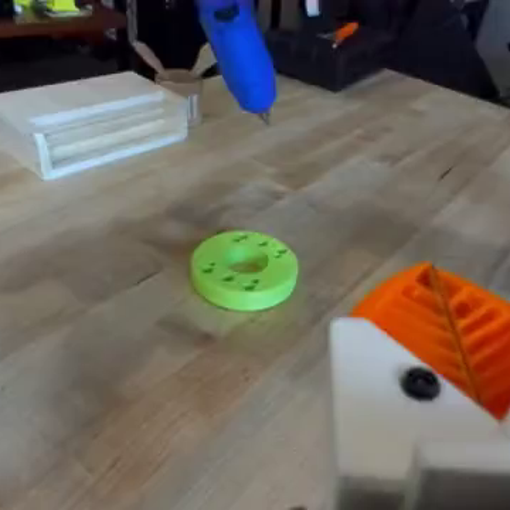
Prompt: I'm curious how wide the lime-green disc is. Give it in millimeters. No need to be exact.
Response: Around 89 mm across.

Prompt: As seen in the photo, which lies farther from the camera: the lime-green disc or the dark screw at (418, 380)?
Response: The lime-green disc is farther.

